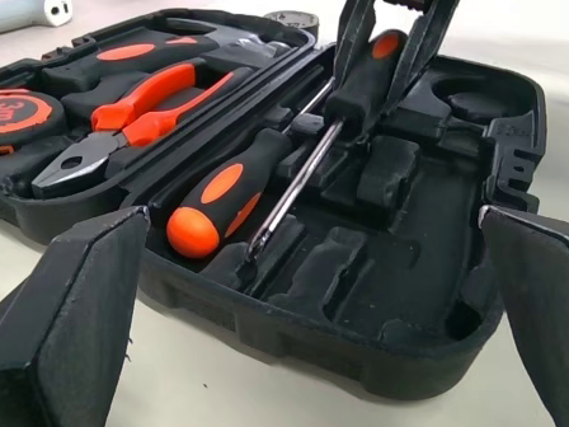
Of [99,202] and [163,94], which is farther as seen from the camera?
[163,94]

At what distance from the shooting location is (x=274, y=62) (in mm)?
304

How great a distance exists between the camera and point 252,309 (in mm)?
153

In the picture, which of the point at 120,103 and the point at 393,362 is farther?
the point at 120,103

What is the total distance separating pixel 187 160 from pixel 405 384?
12.7 centimetres

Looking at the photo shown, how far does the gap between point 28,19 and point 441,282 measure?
40.5cm

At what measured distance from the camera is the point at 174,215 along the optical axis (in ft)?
0.633

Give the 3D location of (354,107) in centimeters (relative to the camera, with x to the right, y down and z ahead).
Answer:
(3.3, -5.0, 23.4)

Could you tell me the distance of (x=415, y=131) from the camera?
263 millimetres

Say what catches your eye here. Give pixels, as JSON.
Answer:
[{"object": "black tape roll", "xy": [299, 19]}]

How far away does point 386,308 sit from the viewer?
0.596ft

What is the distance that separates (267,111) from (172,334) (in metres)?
0.135

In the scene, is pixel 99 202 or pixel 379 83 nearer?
pixel 99 202

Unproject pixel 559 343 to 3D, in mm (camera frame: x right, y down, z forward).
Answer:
(42, 20, 77)

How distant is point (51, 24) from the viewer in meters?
0.428

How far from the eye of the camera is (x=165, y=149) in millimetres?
220

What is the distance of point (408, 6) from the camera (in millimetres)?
257

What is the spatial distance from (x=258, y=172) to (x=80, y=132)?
0.106 meters
